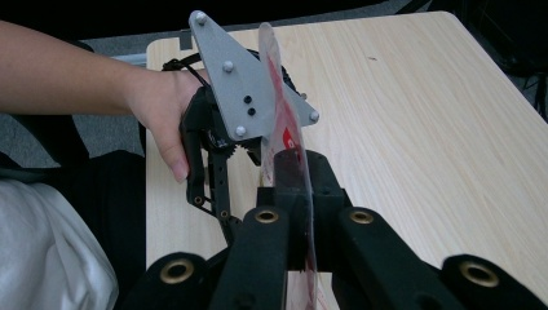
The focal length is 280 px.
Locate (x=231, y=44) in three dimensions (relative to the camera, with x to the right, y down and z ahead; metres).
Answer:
(-0.024, -0.063, 0.160)

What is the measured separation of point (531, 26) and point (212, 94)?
5.293 feet

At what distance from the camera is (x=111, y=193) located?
0.418 meters

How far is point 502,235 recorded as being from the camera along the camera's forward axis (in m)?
0.343

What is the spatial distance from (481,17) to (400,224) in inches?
57.09

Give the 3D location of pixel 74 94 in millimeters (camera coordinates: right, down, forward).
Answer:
(-191, -57, 267)

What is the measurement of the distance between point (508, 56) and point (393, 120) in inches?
53.69

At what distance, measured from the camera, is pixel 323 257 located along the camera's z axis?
8.0 cm

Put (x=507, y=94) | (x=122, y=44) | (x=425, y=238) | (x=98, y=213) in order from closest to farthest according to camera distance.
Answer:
1. (x=425, y=238)
2. (x=98, y=213)
3. (x=507, y=94)
4. (x=122, y=44)

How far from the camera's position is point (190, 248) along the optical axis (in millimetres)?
320

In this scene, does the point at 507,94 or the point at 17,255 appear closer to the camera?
the point at 17,255

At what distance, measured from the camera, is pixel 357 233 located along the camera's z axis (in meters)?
0.065

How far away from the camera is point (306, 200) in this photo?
7.9 centimetres

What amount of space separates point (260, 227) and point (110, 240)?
0.408 metres

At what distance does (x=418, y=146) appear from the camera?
402 millimetres

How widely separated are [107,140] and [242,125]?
3.631ft

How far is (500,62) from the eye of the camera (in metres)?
1.363

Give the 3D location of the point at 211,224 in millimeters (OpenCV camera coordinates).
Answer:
(-74, 83, 335)

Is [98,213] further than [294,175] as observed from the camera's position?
Yes

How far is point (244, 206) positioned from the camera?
13.64 inches

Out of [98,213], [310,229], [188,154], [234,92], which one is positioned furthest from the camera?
[98,213]

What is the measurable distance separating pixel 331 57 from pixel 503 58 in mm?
1358
